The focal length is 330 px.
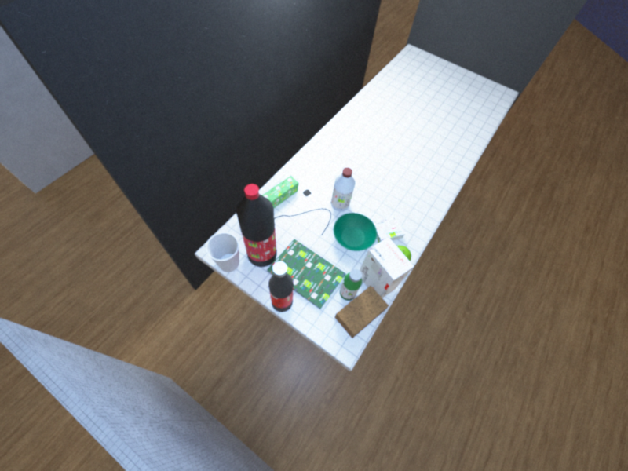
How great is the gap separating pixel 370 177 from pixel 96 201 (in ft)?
4.840

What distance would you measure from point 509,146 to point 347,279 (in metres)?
1.893

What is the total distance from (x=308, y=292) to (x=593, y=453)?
54.87 inches

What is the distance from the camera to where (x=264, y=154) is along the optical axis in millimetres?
1386

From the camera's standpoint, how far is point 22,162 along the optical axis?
5.257 feet

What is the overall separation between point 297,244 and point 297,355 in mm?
659

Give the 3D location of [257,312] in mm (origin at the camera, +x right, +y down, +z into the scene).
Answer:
(-257, 354, 1504)

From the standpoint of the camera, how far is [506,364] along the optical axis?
1.462m

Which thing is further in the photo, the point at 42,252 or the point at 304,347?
the point at 42,252

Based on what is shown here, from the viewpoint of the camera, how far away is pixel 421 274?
1.652 m

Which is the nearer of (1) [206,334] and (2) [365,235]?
(2) [365,235]

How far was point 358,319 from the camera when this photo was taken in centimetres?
85.7

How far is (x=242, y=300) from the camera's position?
1.528 metres

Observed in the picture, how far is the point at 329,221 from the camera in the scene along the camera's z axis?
1.041m

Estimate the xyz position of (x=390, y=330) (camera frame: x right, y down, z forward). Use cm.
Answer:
(35.0, 43.3, 150.4)

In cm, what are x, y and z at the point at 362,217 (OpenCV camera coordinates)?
(15.0, -5.7, 102.3)

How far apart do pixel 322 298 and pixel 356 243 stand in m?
0.210

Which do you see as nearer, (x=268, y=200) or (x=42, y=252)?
(x=268, y=200)

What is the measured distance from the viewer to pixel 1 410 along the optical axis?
1.257m

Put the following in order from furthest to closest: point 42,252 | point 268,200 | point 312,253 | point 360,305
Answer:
point 42,252 > point 312,253 > point 360,305 > point 268,200

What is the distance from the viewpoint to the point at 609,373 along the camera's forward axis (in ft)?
4.829

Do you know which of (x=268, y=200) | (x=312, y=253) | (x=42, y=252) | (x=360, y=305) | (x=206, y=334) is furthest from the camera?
(x=42, y=252)

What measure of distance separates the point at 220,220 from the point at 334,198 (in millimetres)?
580
